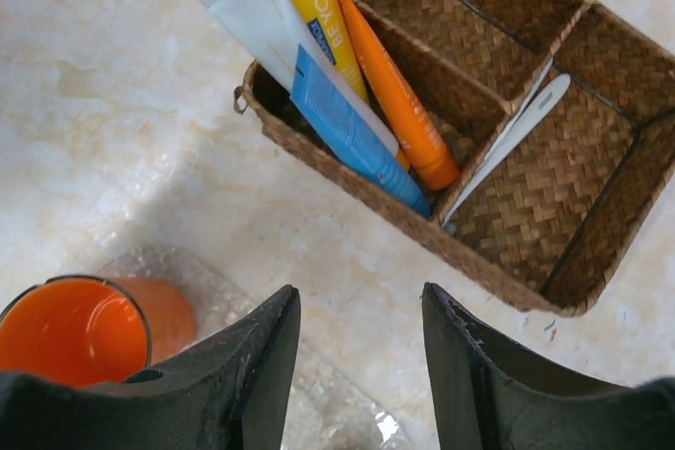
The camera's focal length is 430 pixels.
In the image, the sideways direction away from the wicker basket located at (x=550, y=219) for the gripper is left.
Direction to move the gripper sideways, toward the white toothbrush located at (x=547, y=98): right.
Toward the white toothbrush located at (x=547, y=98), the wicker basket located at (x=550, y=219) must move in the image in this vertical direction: up.
